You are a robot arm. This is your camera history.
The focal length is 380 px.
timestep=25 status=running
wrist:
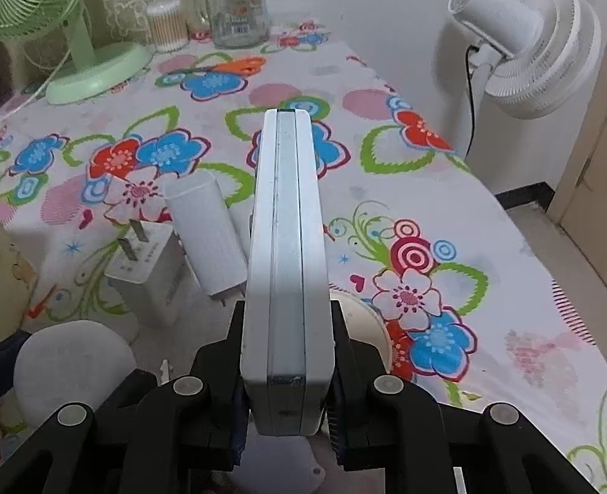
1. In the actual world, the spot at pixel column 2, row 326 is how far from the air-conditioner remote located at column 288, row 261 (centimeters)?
20.5
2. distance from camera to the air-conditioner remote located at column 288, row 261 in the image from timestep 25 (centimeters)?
9.7
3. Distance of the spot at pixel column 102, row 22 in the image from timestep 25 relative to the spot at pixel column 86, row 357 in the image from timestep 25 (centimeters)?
60.8
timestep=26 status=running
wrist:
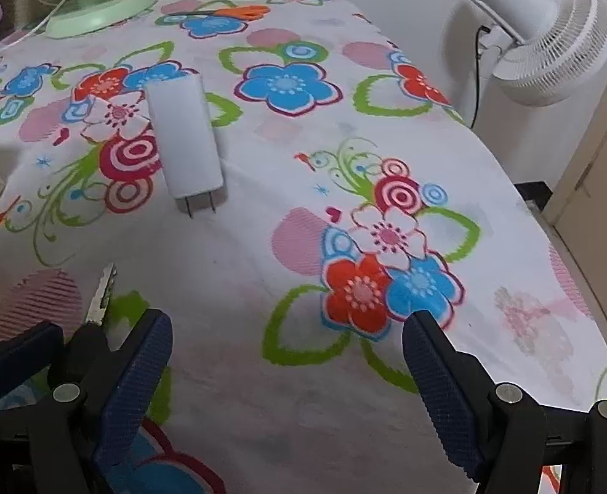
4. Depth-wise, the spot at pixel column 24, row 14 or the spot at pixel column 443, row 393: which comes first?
spot at pixel column 443, row 393
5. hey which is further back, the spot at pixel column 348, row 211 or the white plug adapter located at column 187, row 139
spot at pixel column 348, row 211
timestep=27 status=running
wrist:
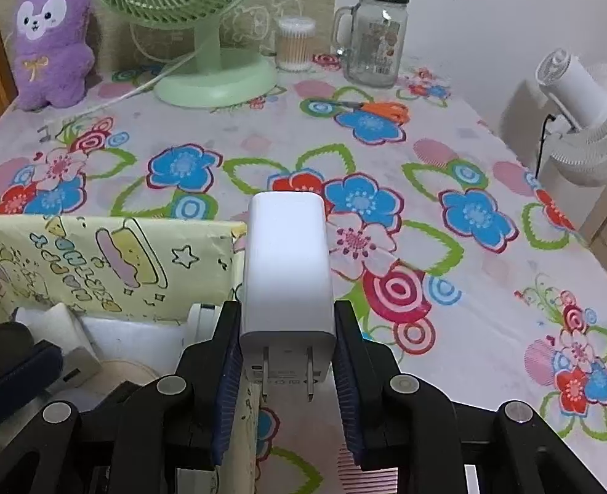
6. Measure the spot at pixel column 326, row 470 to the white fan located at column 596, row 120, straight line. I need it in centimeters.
75.9
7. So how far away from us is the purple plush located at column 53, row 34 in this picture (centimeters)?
36.6
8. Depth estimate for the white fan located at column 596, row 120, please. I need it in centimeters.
54.7
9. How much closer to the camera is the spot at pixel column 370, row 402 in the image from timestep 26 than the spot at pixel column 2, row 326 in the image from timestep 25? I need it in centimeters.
4.1
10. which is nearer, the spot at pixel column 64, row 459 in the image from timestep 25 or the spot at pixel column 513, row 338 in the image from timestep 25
spot at pixel column 64, row 459 in the image from timestep 25
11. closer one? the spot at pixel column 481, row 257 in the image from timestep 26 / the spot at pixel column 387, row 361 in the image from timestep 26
spot at pixel column 387, row 361 in the image from timestep 26
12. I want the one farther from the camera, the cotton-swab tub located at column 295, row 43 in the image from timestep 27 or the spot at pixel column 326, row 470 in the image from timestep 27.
cotton-swab tub located at column 295, row 43 in the image from timestep 27
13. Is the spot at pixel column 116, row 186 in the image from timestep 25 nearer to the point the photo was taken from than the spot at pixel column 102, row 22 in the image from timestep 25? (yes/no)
Yes
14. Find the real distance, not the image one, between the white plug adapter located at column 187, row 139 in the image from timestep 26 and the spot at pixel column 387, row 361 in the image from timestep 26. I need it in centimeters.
13.0
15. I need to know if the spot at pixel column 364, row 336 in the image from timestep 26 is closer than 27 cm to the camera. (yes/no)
Yes
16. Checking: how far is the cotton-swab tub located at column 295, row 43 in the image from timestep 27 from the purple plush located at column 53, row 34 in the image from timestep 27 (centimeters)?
34.7
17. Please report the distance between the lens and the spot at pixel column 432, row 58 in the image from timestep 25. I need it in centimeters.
70.1
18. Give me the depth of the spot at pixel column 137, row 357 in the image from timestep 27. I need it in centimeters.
21.4
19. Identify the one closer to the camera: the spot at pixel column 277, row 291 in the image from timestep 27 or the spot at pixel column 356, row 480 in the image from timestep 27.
spot at pixel column 277, row 291 in the image from timestep 27
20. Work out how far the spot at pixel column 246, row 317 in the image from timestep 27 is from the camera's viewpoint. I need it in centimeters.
10.5
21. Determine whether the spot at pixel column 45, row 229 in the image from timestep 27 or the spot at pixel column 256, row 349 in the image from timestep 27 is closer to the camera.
spot at pixel column 256, row 349 in the image from timestep 27
